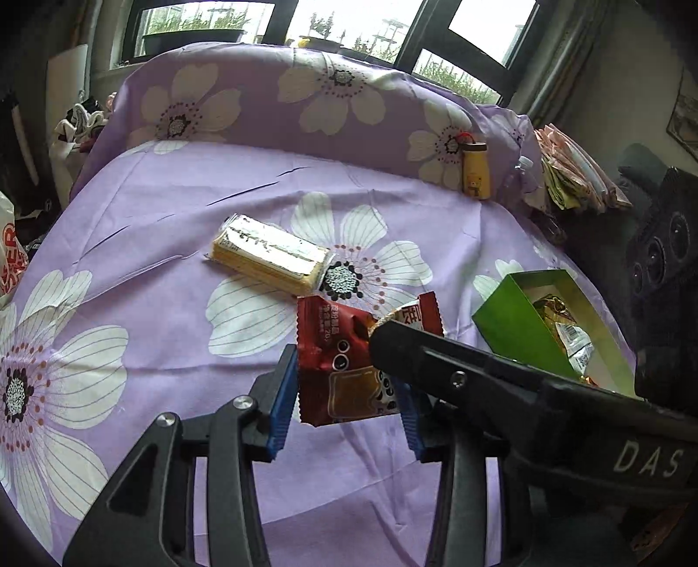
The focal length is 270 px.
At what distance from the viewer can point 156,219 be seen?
0.214 metres

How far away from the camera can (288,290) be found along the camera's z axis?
0.225m

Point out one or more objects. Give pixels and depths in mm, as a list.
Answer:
- pale yellow biscuit pack (271, 255): 226 mm
- green open box (537, 323): 202 mm
- red snack packet (345, 362): 110 mm
- wrapped snack (563, 327): 229 mm
- yellow bottle (476, 170): 541 mm
- purple flowered cloth (153, 262): 186 mm

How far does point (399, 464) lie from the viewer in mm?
154

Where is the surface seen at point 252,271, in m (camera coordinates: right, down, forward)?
(-0.083, -0.012, 0.220)

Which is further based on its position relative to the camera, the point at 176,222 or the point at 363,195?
the point at 363,195

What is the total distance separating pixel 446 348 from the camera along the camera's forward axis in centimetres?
7.5

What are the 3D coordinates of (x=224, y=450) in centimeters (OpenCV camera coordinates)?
(-3.3, 4.4, 5.5)

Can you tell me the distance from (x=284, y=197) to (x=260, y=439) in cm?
27.9

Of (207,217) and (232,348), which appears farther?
(207,217)

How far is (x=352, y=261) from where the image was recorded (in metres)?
0.280

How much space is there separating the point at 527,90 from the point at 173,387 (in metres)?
1.745

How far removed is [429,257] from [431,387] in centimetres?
27.4

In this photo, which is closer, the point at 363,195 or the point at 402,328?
the point at 402,328

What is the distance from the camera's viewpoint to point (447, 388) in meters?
0.068

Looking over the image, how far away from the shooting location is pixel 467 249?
360 mm

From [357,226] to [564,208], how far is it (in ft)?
2.363

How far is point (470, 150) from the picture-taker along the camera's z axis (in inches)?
20.44
